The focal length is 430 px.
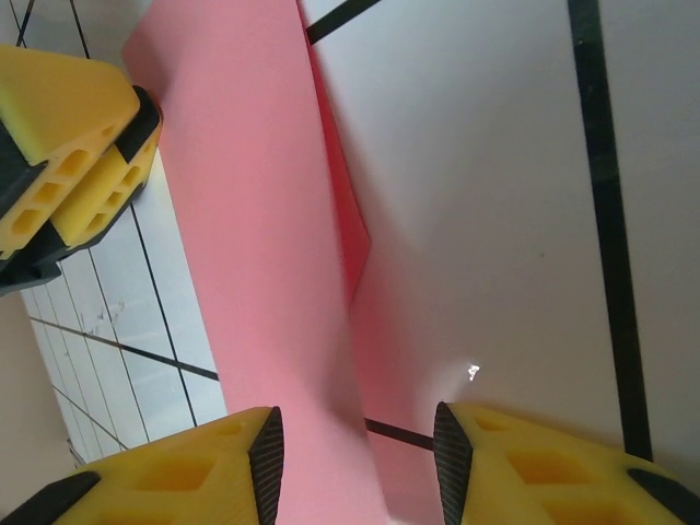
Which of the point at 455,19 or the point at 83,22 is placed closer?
the point at 455,19

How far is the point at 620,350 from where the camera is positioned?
0.228 feet

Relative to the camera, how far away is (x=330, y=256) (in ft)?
0.371

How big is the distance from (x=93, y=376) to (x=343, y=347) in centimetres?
35.2

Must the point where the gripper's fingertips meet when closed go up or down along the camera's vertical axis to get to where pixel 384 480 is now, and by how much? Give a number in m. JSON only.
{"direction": "down", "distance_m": 0.026}

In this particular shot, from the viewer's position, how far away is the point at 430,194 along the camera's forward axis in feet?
0.286

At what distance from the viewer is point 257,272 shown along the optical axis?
0.461 feet

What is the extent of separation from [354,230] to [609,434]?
2.57 inches

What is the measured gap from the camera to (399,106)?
0.087 meters

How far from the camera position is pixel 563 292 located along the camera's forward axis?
74 mm

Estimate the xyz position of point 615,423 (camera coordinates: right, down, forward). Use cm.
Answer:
(4.5, 2.7, 7.3)

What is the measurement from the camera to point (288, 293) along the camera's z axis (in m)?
0.131

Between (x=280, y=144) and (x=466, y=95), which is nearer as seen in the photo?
(x=466, y=95)

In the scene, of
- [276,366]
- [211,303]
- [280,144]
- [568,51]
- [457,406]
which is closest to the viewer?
[568,51]

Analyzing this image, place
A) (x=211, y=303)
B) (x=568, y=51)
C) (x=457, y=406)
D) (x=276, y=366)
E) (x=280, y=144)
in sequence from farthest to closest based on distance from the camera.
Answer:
(x=211, y=303), (x=276, y=366), (x=280, y=144), (x=457, y=406), (x=568, y=51)

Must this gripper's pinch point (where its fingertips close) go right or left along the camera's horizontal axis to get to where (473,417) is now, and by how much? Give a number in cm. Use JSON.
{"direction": "right", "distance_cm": 2.1}

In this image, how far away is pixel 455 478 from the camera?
0.077 m

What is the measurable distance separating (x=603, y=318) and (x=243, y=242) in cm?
10.6

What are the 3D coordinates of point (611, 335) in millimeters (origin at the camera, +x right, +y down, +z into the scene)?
(43, 11, 70)

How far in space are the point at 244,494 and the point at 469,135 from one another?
0.232 feet

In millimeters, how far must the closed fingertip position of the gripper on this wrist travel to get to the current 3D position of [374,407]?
25

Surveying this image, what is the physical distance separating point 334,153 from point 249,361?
92mm

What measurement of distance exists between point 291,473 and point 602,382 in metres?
0.123

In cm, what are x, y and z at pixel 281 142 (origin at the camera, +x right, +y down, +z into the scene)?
(-1.8, -3.3, 11.5)

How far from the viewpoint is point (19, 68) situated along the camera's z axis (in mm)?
113

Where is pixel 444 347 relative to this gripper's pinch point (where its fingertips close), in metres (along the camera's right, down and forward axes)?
(0.019, -0.017, 0.002)
